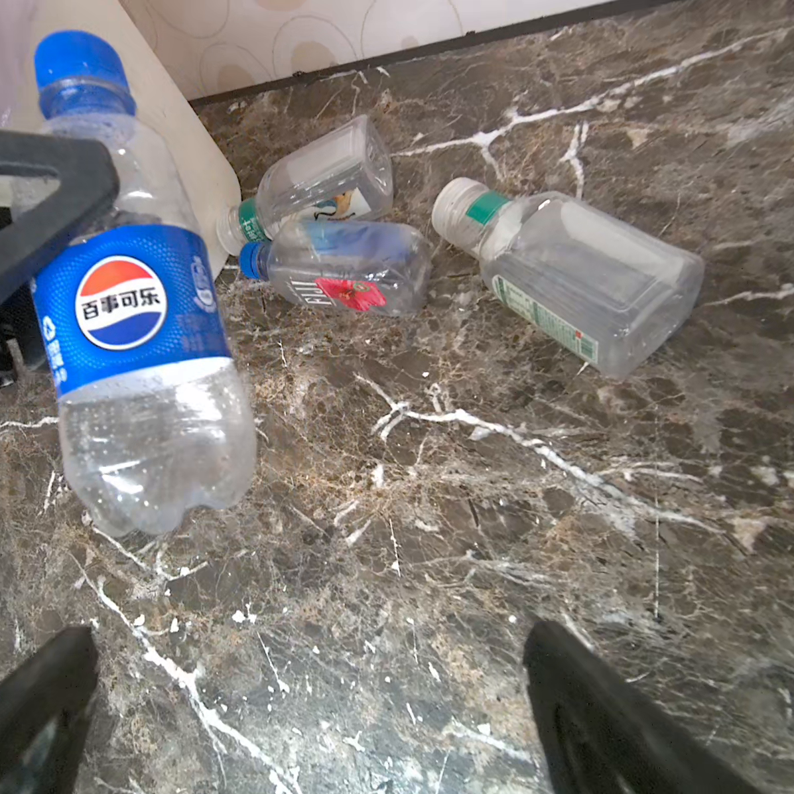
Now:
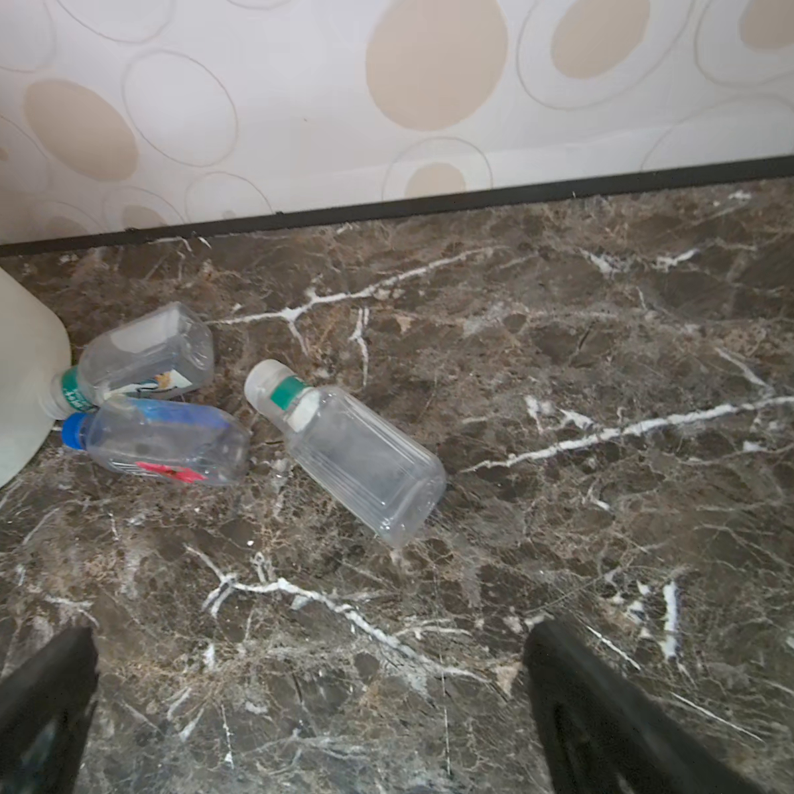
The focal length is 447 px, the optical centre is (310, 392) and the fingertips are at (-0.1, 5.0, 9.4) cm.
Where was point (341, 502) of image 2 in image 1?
[547, 324]
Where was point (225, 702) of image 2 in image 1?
[393, 517]
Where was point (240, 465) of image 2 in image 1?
[417, 297]
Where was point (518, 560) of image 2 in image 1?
[782, 405]
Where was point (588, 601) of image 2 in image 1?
out of view
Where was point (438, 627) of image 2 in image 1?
[656, 470]
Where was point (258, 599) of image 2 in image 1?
[432, 427]
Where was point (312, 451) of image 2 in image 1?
[523, 260]
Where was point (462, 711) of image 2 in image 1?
[680, 558]
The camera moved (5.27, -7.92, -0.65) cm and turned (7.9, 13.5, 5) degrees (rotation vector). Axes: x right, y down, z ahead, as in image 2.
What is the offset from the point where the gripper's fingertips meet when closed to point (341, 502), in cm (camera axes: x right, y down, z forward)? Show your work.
Match in image 1: (547, 324)
Lens distortion: small, but non-square pixels can throw off triangulation
Depth ~ 28.9 cm
Right of the camera ~ 2.0 cm
Down from the camera ~ 6.6 cm
From the fingertips = (right, down, depth) - fingertips = (2.0, 6.6, 28.9) - (-0.1, 5.0, 9.4) = (2.1, 1.6, 19.5) cm
If I closed now, would that point be between the fingertips? no
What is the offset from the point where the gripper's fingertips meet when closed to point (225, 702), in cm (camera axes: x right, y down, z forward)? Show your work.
Match in image 1: (393, 517)
Lens distortion: small, but non-square pixels can throw off triangulation
Depth ~ 30.7 cm
Right of the camera ~ -5.9 cm
Down from the camera ~ 20.0 cm
From the fingertips = (right, down, depth) - fingertips = (-5.9, 20.0, 30.7) - (-0.1, 5.0, 9.4) = (-5.8, 15.0, 21.3) cm
If I closed now, would that point be between the fingertips? no
